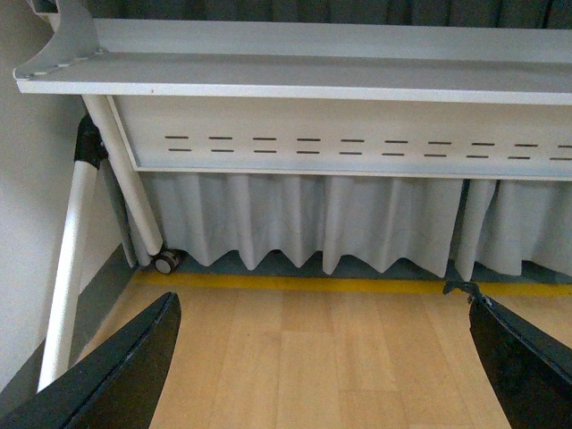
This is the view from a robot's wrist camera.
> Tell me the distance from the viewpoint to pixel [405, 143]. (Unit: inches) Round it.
Estimated at 28 in.
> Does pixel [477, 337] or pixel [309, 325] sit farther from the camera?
Pixel [309, 325] is the farther one.
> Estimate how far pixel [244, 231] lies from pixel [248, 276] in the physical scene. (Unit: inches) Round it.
Somewhere around 7 in.
